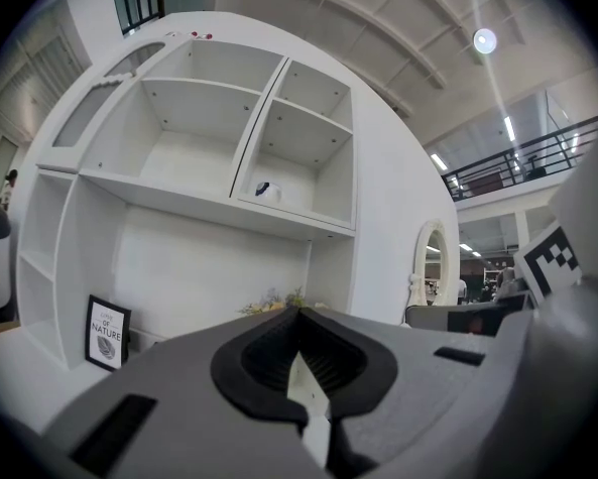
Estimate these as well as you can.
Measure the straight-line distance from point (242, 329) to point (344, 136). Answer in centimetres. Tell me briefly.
Point (242, 329) and point (344, 136) sit about 53.2 centimetres from each other.
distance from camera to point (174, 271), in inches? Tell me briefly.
Point (174, 271) has a depth from the camera of 16.0 inches.
